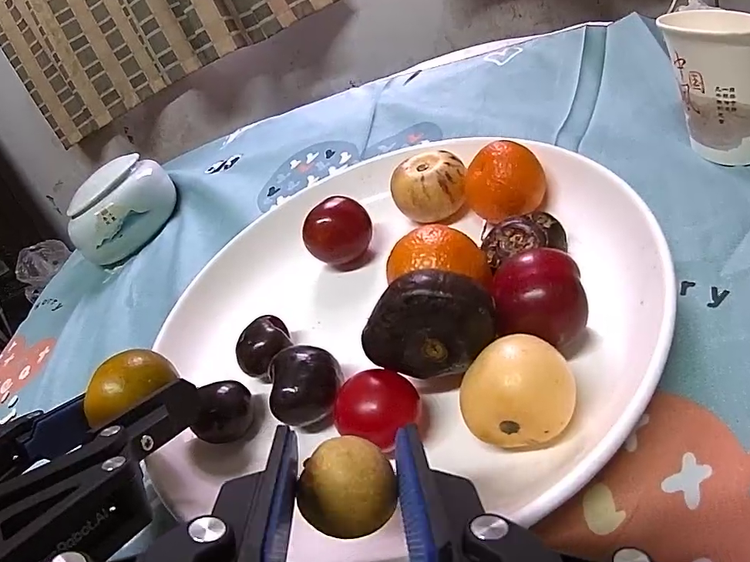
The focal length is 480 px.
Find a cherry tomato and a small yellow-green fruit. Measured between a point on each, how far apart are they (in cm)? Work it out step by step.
Cherry tomato: at (377, 409), depth ≈ 16.3 cm
Small yellow-green fruit: at (344, 498), depth ≈ 10.5 cm
Gap in the image plane ≈ 1.5 cm
Depth gap = 16.3 - 10.5 = 5.8 cm
Straight-line distance = sqrt(gap in the image plane^2 + depth gap^2) = sqrt(1.5^2 + 5.8^2) = 6.0 cm
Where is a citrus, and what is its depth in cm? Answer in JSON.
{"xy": [125, 383], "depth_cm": 16.6}
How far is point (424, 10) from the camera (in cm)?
81.2
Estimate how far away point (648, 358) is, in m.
0.126
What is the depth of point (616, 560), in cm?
6.3
